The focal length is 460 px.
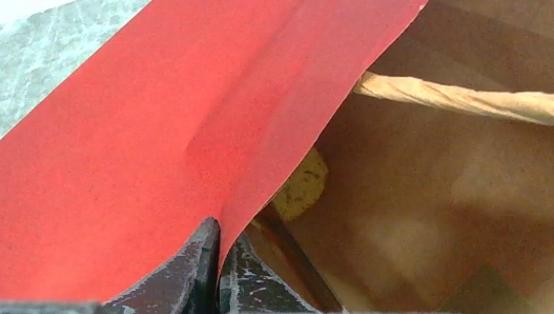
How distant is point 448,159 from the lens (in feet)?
0.802

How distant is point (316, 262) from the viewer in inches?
11.10

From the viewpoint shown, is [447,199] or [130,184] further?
[447,199]

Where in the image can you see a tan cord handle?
(531, 106)

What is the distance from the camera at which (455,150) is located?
242mm

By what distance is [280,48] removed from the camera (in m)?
0.187

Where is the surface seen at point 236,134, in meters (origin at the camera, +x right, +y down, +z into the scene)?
(-0.017, -0.009, 0.183)

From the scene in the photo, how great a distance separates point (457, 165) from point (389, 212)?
46 mm

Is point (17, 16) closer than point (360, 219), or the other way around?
point (360, 219)

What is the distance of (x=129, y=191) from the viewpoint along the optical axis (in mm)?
209

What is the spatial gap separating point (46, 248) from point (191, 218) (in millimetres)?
91

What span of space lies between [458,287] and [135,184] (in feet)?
0.558

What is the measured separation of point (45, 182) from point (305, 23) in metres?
0.155

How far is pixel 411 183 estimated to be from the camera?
0.843 feet

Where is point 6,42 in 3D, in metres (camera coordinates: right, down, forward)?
(-0.272, -0.115, 0.437)

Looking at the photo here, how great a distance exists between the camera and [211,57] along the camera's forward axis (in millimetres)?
207

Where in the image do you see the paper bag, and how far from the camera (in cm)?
(144, 128), 21.4 cm

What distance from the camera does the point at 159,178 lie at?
8.02 inches

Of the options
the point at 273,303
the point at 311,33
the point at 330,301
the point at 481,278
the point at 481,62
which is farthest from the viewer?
the point at 330,301
